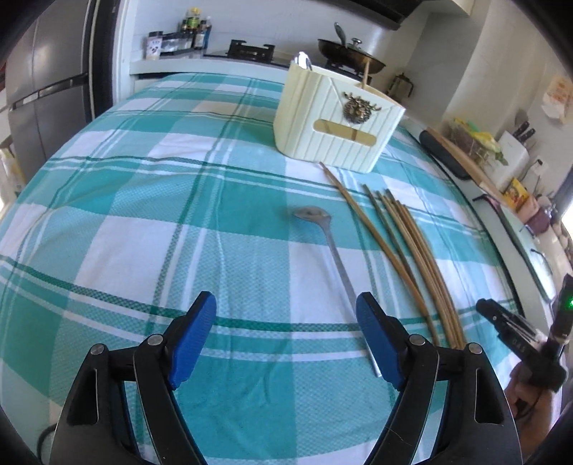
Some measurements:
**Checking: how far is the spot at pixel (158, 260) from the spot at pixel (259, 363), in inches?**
That's roughly 4.1 inches.

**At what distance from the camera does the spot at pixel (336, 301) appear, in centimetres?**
Maybe 16.9 centimetres.

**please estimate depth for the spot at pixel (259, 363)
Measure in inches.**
4.9 inches from the camera.

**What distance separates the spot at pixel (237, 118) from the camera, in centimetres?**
Around 33.9 centimetres.

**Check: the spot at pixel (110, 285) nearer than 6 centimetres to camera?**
no

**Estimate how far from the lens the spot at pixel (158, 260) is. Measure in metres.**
Roughly 0.149 metres from the viewpoint.

